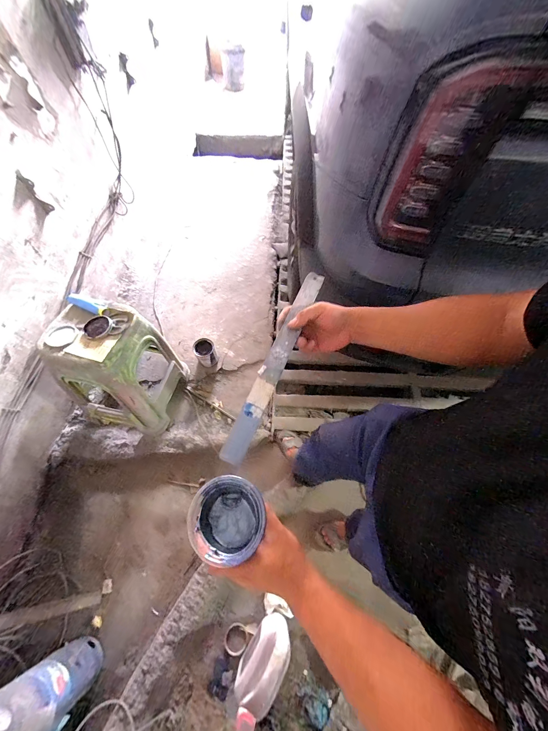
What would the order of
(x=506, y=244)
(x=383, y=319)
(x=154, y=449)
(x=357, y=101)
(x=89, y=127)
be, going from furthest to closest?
(x=89, y=127), (x=154, y=449), (x=357, y=101), (x=506, y=244), (x=383, y=319)

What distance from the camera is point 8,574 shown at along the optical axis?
3.354 ft

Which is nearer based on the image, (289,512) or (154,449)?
(289,512)

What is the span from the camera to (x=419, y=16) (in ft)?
1.890

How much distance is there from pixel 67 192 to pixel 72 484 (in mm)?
1408

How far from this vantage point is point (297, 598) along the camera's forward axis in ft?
1.006

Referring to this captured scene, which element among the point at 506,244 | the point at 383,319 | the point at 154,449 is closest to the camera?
the point at 383,319

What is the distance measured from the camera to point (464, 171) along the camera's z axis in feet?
1.494

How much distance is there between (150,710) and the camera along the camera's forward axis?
0.884 metres

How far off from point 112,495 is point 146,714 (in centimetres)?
73.2

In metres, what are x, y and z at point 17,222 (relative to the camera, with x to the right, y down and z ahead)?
(-1.014, -0.565, 1.062)

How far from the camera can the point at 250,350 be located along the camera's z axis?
157.3 cm

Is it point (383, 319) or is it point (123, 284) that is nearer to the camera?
point (383, 319)

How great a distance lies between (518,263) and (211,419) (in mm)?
1243

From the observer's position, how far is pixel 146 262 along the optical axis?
187.6 cm

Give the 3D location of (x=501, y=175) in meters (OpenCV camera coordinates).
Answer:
(0.378, -0.315, 0.446)

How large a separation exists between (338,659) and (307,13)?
1.664 meters

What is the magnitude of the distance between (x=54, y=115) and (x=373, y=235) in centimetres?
159.8

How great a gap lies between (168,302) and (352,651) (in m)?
1.788

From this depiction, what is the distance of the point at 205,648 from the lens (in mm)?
969

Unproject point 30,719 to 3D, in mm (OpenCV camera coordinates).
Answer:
(-604, 879, 668)

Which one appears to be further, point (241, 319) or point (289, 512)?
point (241, 319)

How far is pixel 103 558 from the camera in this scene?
1141 millimetres
